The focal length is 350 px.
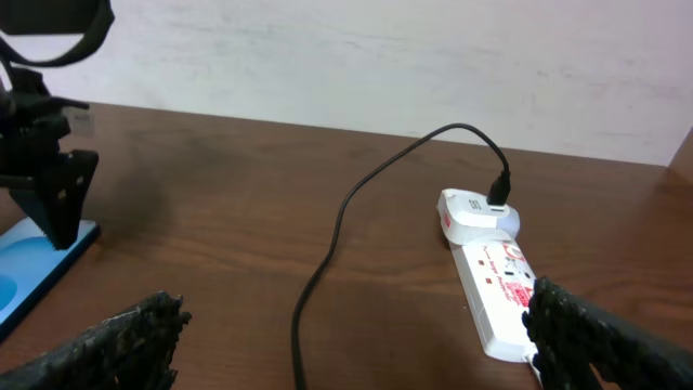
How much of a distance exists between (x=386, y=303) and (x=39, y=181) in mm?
263

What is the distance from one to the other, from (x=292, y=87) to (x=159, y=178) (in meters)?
0.247

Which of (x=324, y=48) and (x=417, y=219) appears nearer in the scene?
(x=417, y=219)

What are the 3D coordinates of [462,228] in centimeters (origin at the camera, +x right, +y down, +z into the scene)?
(11.7, 3.4, 34.4)

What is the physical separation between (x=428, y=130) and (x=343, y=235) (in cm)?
30.2

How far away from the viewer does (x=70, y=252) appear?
11.88 inches

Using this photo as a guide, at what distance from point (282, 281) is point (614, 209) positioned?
17.75 inches

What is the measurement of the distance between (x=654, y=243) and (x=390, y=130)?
38.0 centimetres

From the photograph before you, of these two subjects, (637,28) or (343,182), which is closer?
(343,182)

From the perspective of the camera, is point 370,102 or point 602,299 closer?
point 602,299

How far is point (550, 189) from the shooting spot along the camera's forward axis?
50.0 centimetres

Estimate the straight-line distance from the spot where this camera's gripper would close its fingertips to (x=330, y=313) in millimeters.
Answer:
203

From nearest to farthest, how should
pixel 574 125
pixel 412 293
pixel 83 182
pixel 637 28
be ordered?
pixel 83 182 < pixel 412 293 < pixel 637 28 < pixel 574 125

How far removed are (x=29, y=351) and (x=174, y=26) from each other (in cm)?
45.8

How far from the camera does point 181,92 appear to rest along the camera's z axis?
576 mm

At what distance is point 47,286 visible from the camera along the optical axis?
0.278 meters

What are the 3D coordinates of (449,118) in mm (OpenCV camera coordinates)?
(176, -123, 579)

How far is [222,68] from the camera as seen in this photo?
1.807ft

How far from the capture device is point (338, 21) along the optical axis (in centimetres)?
50.6

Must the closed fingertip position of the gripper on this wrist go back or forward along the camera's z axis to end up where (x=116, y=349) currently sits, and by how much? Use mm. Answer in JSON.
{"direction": "back", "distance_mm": 24}

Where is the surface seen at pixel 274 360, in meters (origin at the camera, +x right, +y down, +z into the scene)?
(-0.049, 0.118, 0.248)

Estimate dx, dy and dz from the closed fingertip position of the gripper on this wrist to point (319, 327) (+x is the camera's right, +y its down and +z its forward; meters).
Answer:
(-0.018, 0.070, 0.180)

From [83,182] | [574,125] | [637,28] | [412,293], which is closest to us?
[83,182]

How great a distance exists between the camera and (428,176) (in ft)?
1.629

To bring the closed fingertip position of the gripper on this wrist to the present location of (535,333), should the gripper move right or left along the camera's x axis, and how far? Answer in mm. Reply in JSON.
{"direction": "right", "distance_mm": 51}

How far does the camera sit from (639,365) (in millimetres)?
60

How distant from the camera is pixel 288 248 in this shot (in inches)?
13.64
